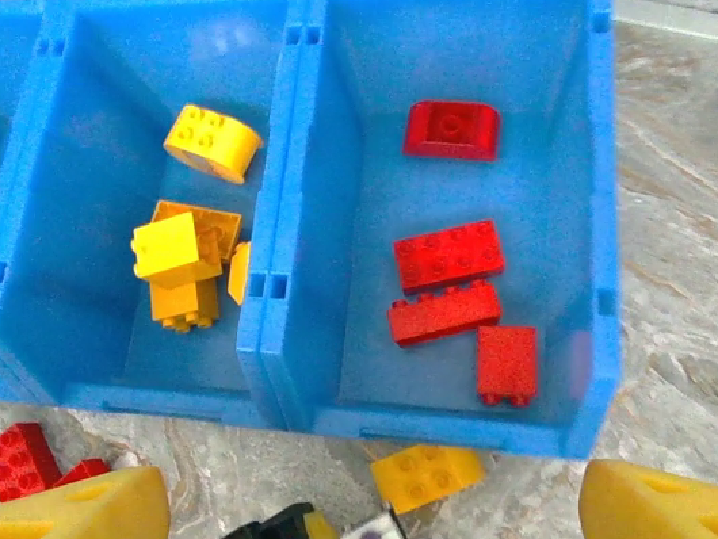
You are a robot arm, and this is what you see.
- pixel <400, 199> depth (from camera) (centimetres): 36.1
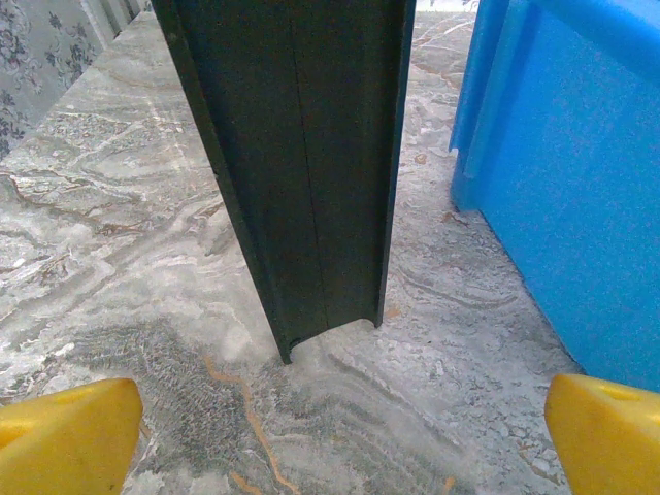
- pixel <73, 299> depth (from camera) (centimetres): 18.5
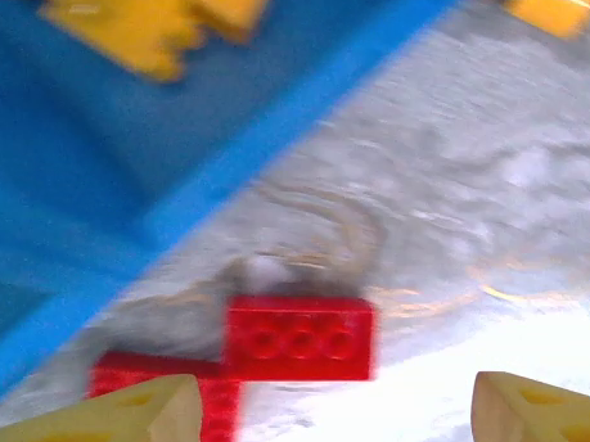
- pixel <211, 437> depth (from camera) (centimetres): 21.9
